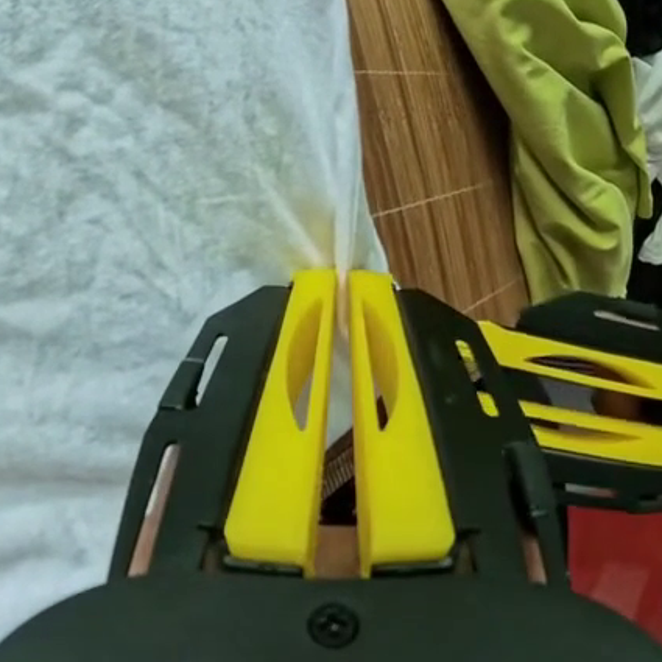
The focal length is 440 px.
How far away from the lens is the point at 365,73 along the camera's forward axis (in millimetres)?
242

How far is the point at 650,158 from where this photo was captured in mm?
512

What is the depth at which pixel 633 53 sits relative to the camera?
0.455 meters

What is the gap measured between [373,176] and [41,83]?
186 millimetres

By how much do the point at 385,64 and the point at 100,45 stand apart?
18.6 centimetres

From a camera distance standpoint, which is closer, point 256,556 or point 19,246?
point 256,556

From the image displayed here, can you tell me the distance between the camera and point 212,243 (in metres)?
0.176

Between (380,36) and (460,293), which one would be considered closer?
(380,36)

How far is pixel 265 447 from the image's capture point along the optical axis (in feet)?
0.253

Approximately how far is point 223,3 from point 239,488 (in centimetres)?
19.2

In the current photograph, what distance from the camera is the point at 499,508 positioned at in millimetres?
68

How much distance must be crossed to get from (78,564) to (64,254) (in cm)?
12.6

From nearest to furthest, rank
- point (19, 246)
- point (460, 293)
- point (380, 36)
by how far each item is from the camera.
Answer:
point (19, 246) → point (380, 36) → point (460, 293)

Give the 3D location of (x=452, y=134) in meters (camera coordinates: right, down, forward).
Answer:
(0.090, -0.143, 0.295)

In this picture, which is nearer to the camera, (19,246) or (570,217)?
(19,246)

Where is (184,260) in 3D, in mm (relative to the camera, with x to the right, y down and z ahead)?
(-59, -28, 169)

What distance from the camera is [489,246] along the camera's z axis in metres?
0.333

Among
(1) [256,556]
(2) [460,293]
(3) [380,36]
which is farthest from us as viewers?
(2) [460,293]

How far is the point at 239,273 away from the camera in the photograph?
0.185 meters

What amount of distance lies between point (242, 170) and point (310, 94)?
0.185ft

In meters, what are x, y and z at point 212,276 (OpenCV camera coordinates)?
(-0.049, -0.022, 0.178)

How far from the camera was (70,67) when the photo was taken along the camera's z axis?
125mm

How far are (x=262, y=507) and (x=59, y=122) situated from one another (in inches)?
5.76
